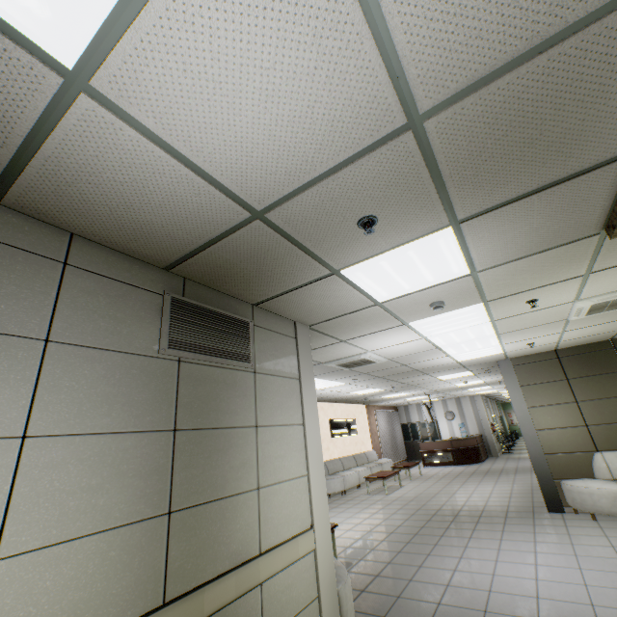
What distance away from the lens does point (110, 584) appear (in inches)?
63.0

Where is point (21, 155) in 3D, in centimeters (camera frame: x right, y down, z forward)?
(-133, -71, 144)

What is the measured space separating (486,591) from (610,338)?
6034 mm

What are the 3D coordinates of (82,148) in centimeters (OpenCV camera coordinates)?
(-104, -73, 142)

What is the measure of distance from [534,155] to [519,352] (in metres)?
6.74

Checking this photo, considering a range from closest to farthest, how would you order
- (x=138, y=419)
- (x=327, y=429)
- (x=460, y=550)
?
(x=138, y=419), (x=460, y=550), (x=327, y=429)

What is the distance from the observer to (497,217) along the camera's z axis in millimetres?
2227

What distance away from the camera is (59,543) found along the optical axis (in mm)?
1487

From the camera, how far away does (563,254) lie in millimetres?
2852

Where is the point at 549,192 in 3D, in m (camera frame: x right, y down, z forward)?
(1.58, -0.76, 2.03)

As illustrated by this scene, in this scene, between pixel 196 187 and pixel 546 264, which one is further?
pixel 546 264

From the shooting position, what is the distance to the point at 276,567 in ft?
7.98

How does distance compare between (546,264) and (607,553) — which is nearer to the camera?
(546,264)

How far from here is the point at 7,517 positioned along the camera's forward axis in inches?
54.1

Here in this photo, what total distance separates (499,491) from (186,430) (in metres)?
10.3

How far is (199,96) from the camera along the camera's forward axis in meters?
1.26

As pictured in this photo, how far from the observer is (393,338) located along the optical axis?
4.96m

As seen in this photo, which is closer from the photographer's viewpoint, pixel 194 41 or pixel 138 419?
pixel 194 41

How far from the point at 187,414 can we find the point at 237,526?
940mm

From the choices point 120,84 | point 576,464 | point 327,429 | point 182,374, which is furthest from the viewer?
point 327,429

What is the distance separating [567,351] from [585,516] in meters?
3.32

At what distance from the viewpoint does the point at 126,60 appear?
1.12 meters

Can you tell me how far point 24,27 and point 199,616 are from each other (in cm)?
291
